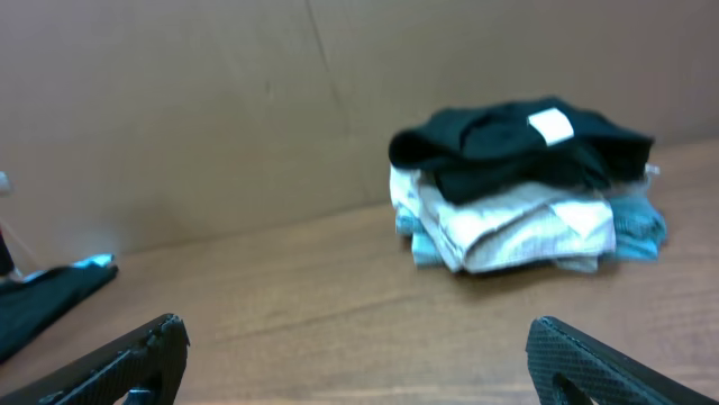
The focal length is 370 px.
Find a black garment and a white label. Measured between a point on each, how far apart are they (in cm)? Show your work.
Black garment: pixel (478, 146), depth ≈ 35.3 cm
White label: pixel (551, 123), depth ≈ 34.0 cm
Offset in the image plane ≈ 6.8 cm
Depth offset = 35.3 - 34.0 = 1.3 cm
Straight-line distance = sqrt(offset in the image plane^2 + depth offset^2) = sqrt(6.8^2 + 1.3^2) = 6.9 cm
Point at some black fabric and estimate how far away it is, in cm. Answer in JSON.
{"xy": [36, 302], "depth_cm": 63.7}
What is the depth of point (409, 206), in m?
0.47
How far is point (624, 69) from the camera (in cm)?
51.3
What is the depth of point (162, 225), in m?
0.73
